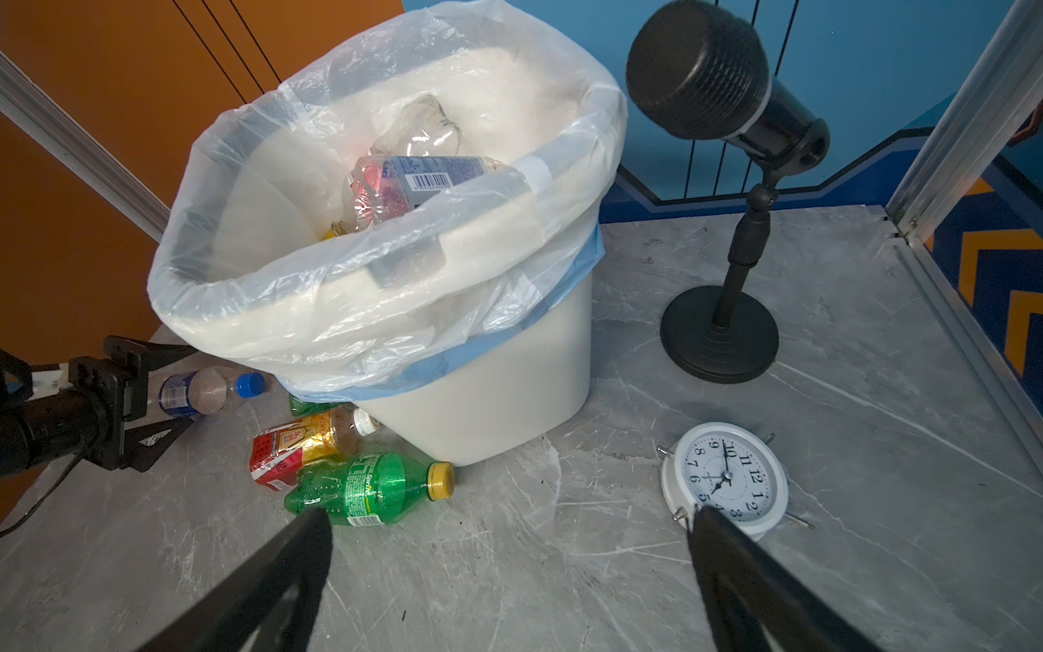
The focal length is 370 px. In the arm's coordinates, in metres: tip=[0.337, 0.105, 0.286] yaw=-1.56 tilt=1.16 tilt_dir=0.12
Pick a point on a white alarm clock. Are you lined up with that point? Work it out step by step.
White alarm clock: pixel (722, 471)
Going straight down, the gripper lands at: (583, 599)
Gap right in the picture ≈ 0.126 m
Gap up in the picture ≈ 0.075 m
Picture right, in the arm's axes = (cos(yaw), sin(yaw)) = (cos(-1.56), sin(-1.56)) = (0.011, -1.000)
Picture up, in the arm's axes = (-sin(yaw), cos(yaw)) = (1.000, 0.011)
Move = gap right × picture right + gap up × picture up = 0.126 × (0.011, -1.000) + 0.075 × (1.000, 0.011) = (0.076, -0.125) m
New position = tip + move = (0.337, 0.105) + (0.076, -0.125) = (0.413, -0.020) m
Length of the move = √(0.076² + (-0.125)²) = 0.146 m
Lined up (within 0.02 m)? 0.146 ≥ 0.02, so no
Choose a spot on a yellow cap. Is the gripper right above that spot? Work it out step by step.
Yellow cap: pixel (440, 471)
Going straight down, the gripper lands at: (583, 599)
Gap right in the picture ≈ -0.118 m
Gap up in the picture ≈ 0.091 m
Picture right, in the arm's axes = (cos(yaw), sin(yaw)) = (cos(-1.56), sin(-1.56)) = (0.011, -1.000)
Picture up, in the arm's axes = (-sin(yaw), cos(yaw)) = (1.000, 0.011)
Move = gap right × picture right + gap up × picture up = -0.118 × (0.011, -1.000) + 0.091 × (1.000, 0.011) = (0.090, 0.119) m
New position = tip + move = (0.337, 0.105) + (0.090, 0.119) = (0.427, 0.224) m
Length of the move = √(0.090² + 0.119²) = 0.149 m
Lined up (within 0.02 m)? 0.149 ≥ 0.02, so no
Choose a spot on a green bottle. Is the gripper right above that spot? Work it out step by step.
Green bottle: pixel (367, 490)
Going straight down, the gripper lands at: (583, 599)
Gap right in the picture ≈ -0.181 m
Gap up in the picture ≈ 0.077 m
Picture right, in the arm's axes = (cos(yaw), sin(yaw)) = (cos(-1.56), sin(-1.56)) = (0.011, -1.000)
Picture up, in the arm's axes = (-sin(yaw), cos(yaw)) = (1.000, 0.011)
Move = gap right × picture right + gap up × picture up = -0.181 × (0.011, -1.000) + 0.077 × (1.000, 0.011) = (0.075, 0.182) m
New position = tip + move = (0.337, 0.105) + (0.075, 0.182) = (0.412, 0.287) m
Length of the move = √(0.075² + 0.182²) = 0.197 m
Lined up (within 0.02 m)? 0.197 ≥ 0.02, so no
